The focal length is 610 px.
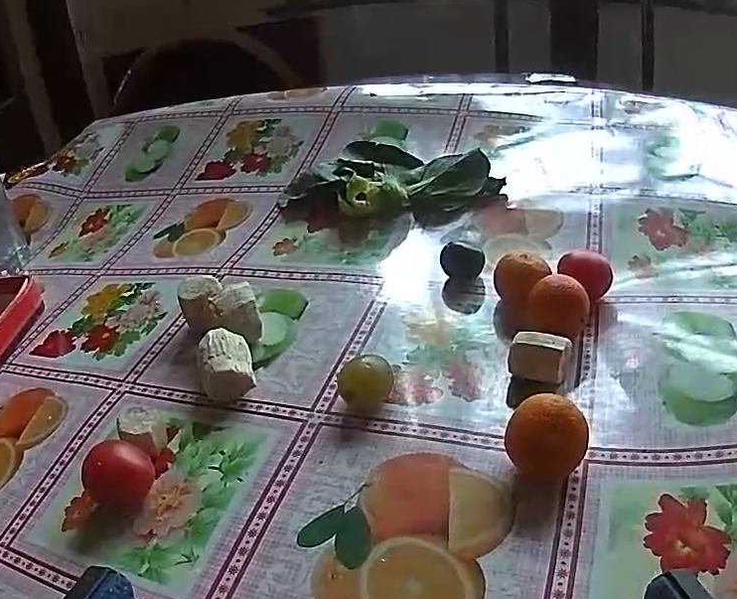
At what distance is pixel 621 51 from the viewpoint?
4.451ft

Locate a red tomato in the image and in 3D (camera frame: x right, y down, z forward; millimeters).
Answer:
(116, 472), at (-113, 74, 249)

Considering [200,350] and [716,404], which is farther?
[200,350]

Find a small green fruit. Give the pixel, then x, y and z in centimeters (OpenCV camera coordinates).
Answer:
(367,380), at (-0.1, 3.8, 28.4)

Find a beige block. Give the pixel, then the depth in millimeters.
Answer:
(541, 356), 284 millimeters

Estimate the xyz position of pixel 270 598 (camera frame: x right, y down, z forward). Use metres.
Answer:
(-0.038, 0.112, 0.210)

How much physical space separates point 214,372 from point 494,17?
147.8 cm

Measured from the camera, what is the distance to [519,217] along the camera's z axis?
428 millimetres

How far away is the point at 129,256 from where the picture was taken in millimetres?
487

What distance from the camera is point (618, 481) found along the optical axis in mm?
234

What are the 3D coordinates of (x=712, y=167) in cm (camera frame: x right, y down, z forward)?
(27.5, -11.7, 43.4)

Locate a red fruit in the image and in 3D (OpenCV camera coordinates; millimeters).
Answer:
[587,275], at (124, -16, 335)

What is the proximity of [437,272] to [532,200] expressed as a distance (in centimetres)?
10.9

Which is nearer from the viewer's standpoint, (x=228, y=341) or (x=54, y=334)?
(x=228, y=341)

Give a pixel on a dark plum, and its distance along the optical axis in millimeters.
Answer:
(463, 259), 371 millimeters

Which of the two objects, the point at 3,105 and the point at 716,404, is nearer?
the point at 716,404

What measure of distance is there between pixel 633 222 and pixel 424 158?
0.635ft

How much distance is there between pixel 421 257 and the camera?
40.9cm

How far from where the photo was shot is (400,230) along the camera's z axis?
443 millimetres

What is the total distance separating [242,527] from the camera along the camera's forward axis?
0.241 m

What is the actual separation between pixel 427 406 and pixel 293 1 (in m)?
1.694

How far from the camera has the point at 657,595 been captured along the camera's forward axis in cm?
9.0
